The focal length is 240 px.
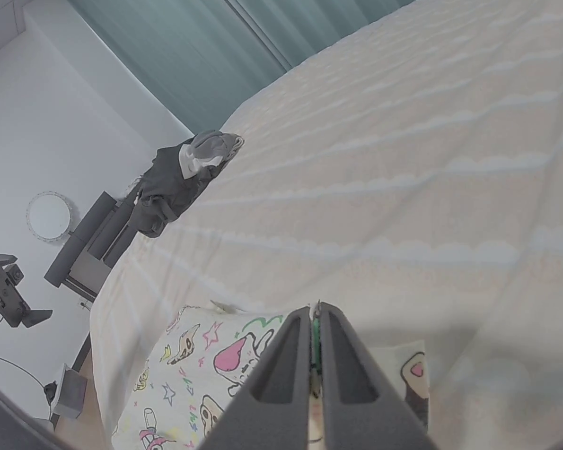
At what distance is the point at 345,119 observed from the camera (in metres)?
0.371

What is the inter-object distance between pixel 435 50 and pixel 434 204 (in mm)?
336

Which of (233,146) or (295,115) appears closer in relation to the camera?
(295,115)

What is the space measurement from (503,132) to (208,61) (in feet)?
6.886

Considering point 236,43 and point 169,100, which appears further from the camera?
point 169,100

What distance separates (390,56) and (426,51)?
10.8cm

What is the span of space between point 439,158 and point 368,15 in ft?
4.281

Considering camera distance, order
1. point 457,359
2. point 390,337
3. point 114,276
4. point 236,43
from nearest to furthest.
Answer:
point 457,359
point 390,337
point 114,276
point 236,43

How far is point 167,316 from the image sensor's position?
385 millimetres

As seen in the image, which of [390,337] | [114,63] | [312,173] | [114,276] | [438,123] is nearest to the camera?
[390,337]

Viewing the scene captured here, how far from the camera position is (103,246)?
212.5cm

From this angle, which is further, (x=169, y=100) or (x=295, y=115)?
(x=169, y=100)

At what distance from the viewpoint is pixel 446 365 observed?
0.111 metres

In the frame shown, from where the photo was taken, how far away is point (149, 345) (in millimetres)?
372

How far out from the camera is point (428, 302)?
14.0 centimetres

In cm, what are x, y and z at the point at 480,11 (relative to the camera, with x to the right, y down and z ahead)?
(37.2, -38.9, 25.6)

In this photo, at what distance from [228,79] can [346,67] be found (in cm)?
153.3

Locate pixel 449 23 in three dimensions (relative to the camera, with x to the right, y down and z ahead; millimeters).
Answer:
(334, -394, 315)

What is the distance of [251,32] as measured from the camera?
130.3 cm

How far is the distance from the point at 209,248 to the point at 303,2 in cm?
141.1

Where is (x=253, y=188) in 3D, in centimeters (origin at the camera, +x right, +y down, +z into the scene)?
(-5.2, -6.6, 45.3)

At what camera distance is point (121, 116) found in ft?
7.276

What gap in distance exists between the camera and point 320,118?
1.471 ft
